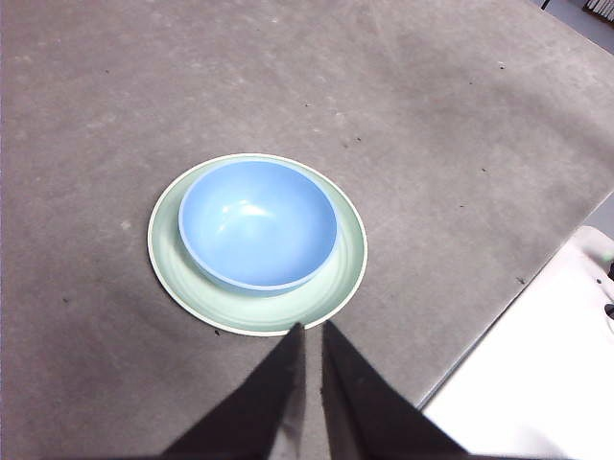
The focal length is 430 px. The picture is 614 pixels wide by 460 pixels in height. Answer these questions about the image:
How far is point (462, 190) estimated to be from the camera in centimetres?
52.6

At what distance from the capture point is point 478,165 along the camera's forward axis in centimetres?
55.9

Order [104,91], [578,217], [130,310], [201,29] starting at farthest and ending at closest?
[201,29] → [578,217] → [104,91] → [130,310]

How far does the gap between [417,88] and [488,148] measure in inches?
5.25

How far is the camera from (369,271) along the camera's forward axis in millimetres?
432

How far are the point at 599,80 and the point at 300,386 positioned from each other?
2.869ft

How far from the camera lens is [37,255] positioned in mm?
371

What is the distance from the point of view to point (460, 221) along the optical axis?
49.5cm

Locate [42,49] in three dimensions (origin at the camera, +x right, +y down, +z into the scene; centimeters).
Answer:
(-32.0, -21.4, 51.4)

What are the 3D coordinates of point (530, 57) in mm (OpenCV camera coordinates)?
(370, -298, 750)

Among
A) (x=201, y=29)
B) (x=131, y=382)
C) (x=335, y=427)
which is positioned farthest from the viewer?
(x=201, y=29)

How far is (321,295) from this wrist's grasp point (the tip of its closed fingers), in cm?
28.2

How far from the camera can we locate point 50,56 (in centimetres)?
51.1

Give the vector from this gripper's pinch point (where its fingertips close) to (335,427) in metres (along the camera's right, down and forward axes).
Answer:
(0.004, 0.016, -0.023)

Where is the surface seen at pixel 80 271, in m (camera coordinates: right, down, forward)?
(-0.198, 0.035, 0.371)

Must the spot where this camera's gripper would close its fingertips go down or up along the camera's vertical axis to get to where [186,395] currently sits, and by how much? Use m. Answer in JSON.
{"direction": "down", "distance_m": 0.096}

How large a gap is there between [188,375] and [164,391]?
0.80 inches

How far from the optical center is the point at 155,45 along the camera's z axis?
562 millimetres

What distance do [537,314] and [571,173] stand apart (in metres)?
0.250

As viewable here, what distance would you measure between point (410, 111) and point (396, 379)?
0.368 m

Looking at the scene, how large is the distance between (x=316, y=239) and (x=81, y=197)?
8.84 inches

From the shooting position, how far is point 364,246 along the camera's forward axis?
1.408 feet

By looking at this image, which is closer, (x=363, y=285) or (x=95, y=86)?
(x=363, y=285)

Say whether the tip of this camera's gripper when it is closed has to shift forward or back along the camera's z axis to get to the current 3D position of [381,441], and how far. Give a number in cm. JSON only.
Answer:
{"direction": "back", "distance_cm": 5.4}

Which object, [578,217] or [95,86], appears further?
[578,217]

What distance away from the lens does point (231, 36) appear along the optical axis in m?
0.606
